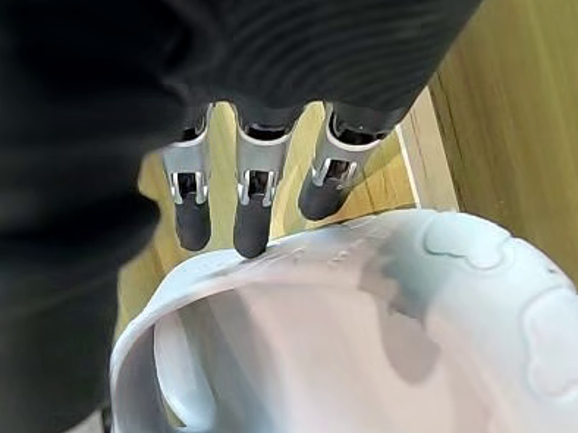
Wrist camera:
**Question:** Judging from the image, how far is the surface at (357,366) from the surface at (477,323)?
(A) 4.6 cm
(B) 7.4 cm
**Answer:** A

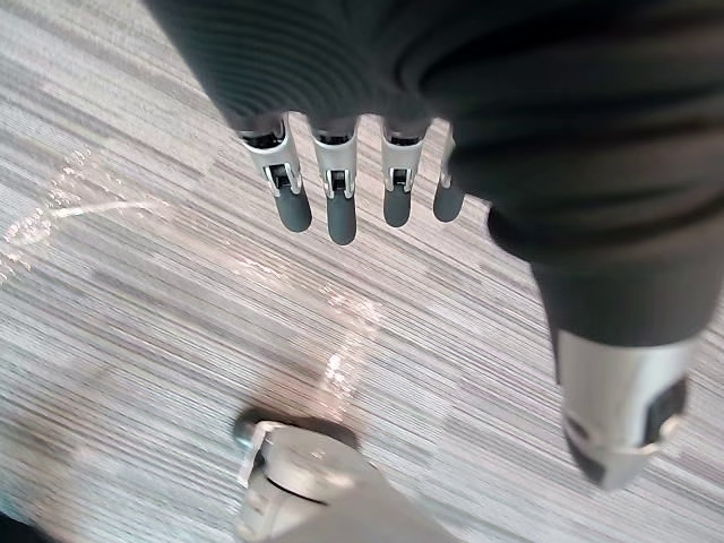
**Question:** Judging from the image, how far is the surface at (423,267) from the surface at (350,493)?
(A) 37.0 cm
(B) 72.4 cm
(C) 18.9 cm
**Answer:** A

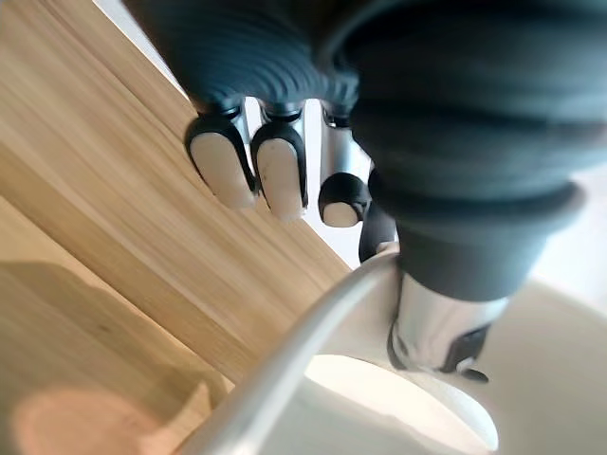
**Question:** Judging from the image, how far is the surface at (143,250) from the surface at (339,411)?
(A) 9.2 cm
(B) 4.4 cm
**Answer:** A

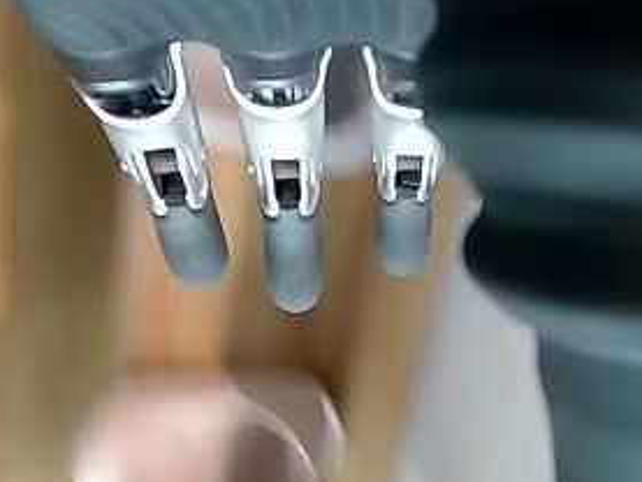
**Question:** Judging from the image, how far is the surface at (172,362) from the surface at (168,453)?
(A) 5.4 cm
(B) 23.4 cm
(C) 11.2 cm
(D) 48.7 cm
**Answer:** A

